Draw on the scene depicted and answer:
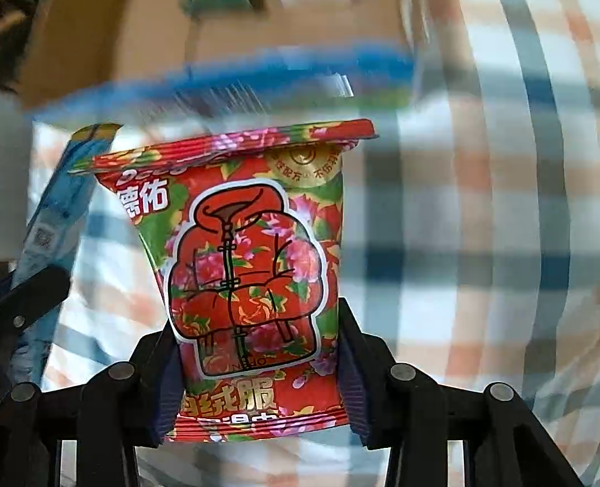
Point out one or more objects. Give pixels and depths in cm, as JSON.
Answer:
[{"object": "red floral packet", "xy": [258, 262], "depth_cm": 9.3}]

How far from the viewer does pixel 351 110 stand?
254 millimetres

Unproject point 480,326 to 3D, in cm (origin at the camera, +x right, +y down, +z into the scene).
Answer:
(14.6, 6.8, 24.5)

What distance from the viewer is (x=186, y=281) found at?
0.09m

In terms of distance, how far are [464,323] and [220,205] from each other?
9.18 inches

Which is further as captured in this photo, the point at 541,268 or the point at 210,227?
the point at 541,268

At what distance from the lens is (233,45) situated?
28.1 cm

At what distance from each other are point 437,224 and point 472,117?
0.09 meters

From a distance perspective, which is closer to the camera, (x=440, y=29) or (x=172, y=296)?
(x=172, y=296)

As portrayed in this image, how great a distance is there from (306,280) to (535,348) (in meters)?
0.26

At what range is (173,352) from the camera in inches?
3.51

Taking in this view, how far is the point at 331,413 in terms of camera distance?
0.340 ft

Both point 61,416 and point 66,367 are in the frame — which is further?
point 66,367

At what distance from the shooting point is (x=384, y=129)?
0.841 feet

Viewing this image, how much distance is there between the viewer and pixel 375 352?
0.09 m

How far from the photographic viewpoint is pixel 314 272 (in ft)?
0.31

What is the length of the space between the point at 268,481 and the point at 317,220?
309 millimetres

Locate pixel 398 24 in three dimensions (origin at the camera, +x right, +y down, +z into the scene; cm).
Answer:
(9.2, -18.8, 24.9)
